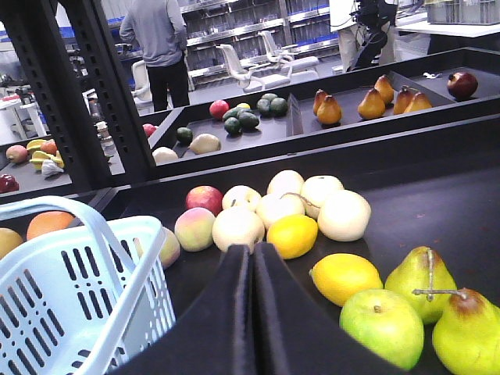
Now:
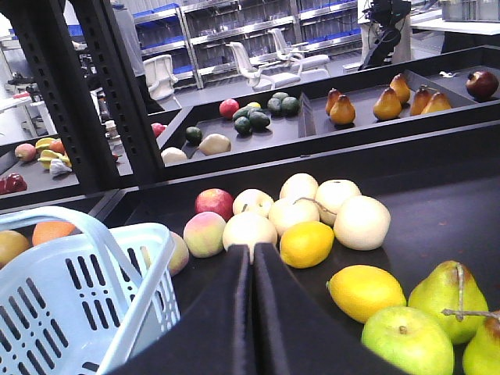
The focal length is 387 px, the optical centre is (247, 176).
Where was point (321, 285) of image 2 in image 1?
[305, 273]
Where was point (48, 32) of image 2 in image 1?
[41, 34]
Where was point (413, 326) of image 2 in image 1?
[387, 306]
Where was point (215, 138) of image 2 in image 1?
[205, 138]
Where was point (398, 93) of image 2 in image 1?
[382, 93]
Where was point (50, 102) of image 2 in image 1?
[43, 103]
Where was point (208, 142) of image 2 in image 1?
[199, 142]
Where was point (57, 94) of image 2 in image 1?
[50, 95]
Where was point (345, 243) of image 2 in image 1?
[328, 235]
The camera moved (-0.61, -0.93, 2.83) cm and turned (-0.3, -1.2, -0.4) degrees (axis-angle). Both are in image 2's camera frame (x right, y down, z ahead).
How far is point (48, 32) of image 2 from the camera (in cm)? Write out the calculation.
Same point in image 1: (41, 34)
Lens distortion: small
With the camera's turn undone = (41, 34) rotated by (0.3, 1.2, 0.4) degrees = (52, 32)
Disparity in x = 52 - 48 = 4 px, too small to triangulate
Depth by eye ~ 79.6 cm
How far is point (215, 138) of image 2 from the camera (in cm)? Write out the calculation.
Same point in image 1: (205, 138)
Lens distortion: small
With the camera's turn undone = (205, 138) rotated by (0.3, 1.2, 0.4) degrees = (213, 136)
Disparity in x = 213 - 215 = -2 px, too small to triangulate
Depth by eye ~ 108.1 cm
